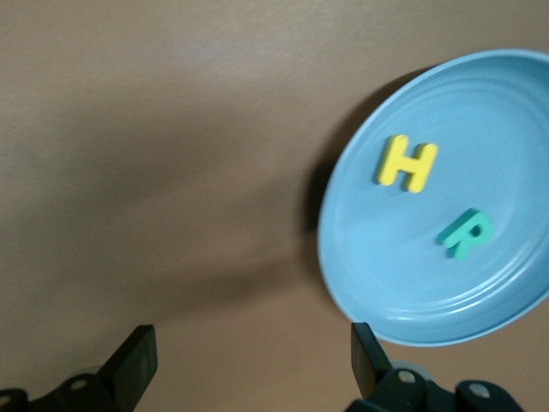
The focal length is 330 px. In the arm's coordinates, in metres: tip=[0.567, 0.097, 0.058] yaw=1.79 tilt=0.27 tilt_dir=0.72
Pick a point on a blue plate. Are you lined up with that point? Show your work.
Blue plate: at (479, 105)
Going straight down, the gripper lands at: (246, 265)
Error right in the picture ≈ 0.146 m
Error up in the picture ≈ 0.100 m
Picture right, in the arm's axes = (cos(yaw), sin(yaw)) = (cos(1.79), sin(1.79)) = (-0.217, 0.976)
Picture up, in the arm's axes = (-sin(yaw), cos(yaw)) = (-0.976, -0.217)
Move = error right × picture right + error up × picture up = 0.146 × (-0.217, 0.976) + 0.100 × (-0.976, -0.217) = (-0.129, 0.121) m
Goal = tip + move = (0.567, 0.097) + (-0.129, 0.121) = (0.438, 0.218) m
Distance to move = √((-0.129)² + 0.121²) = 0.177 m
Lined up (within 0.02 m)? 0.177 ≥ 0.02, so no
